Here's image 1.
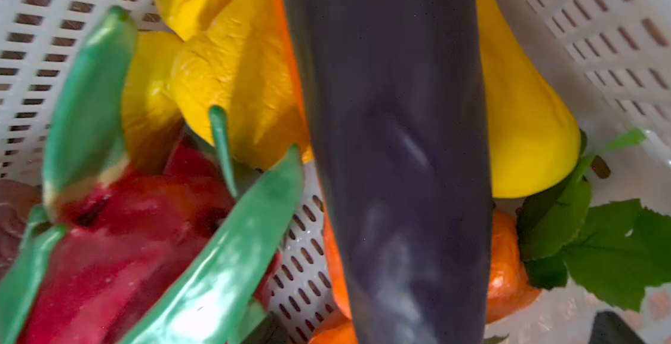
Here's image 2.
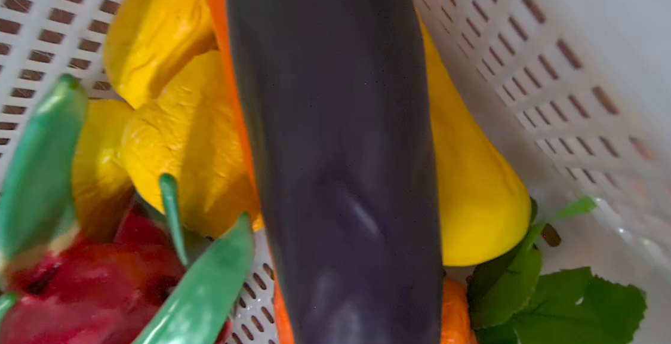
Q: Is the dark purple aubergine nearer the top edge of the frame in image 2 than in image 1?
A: no
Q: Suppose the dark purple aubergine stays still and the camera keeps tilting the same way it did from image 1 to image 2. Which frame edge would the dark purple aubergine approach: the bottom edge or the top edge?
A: the bottom edge
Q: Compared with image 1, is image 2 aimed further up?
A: yes
